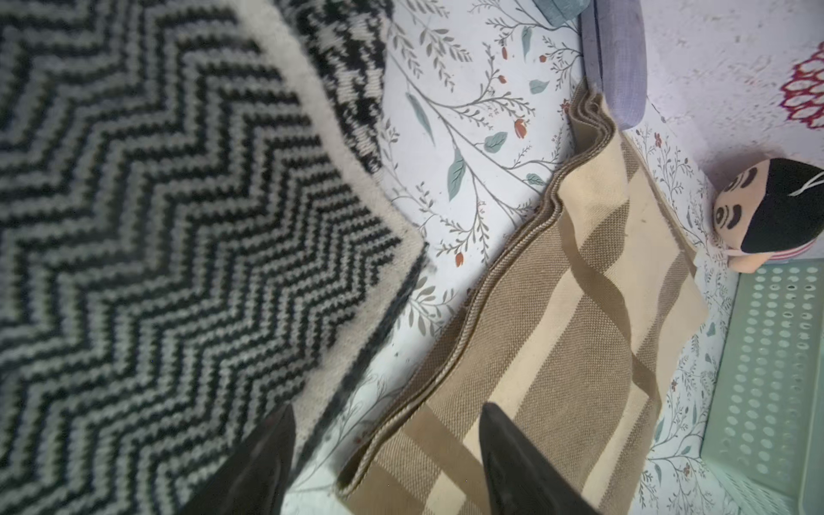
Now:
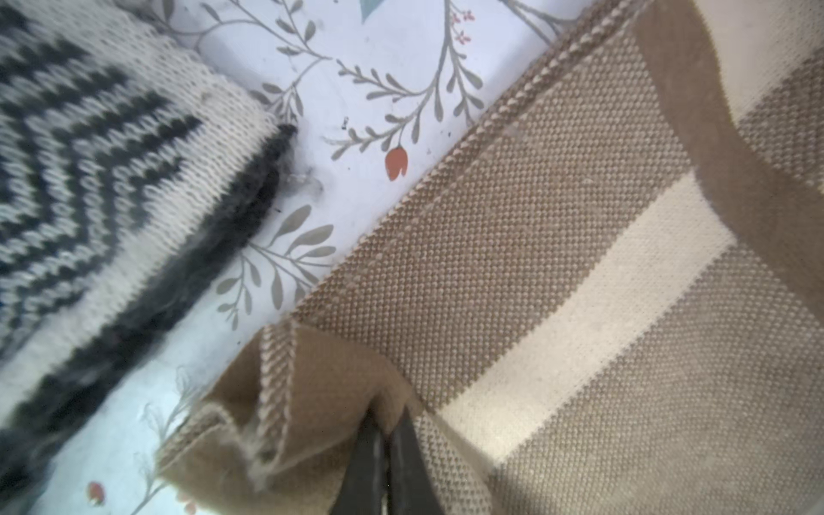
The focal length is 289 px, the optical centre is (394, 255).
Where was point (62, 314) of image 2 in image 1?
[348, 324]
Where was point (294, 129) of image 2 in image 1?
[425, 243]
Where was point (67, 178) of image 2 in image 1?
[348, 261]
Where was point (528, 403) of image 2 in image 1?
[511, 368]
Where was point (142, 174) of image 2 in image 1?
[376, 260]
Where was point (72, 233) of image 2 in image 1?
[344, 286]
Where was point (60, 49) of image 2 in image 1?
[354, 208]
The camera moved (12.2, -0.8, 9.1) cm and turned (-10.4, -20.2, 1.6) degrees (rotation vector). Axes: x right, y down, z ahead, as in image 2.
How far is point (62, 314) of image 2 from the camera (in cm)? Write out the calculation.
Same point in image 1: (348, 324)
Lens distortion: small
With the camera's turn undone = (348, 324) rotated by (10.4, 20.2, -1.6) degrees = (452, 270)
Shift in x = 452 - 62 = 390 px
Pixels from centre = 452 - 394 = 58 px
Depth = (focal length · move right - pixels from centre · move ahead) / shift = (289 · 12.2 - 58 · 9.1) / 390 = (3525.8 - 527.8) / 390 = 2998 / 390 = 7.7 cm
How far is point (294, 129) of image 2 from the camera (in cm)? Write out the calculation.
Same point in image 1: (425, 243)
Lens distortion: small
With the camera's turn undone = (425, 243) rotated by (10.4, 20.2, -1.6) degrees = (538, 182)
Shift in x = 538 - 294 = 244 px
Pixels from centre = 538 - 394 = 144 px
Depth = (focal length · move right - pixels from centre · move ahead) / shift = (289 · 12.2 - 144 · 9.1) / 244 = (3525.8 - 1310.4) / 244 = 2215.4 / 244 = 9.1 cm
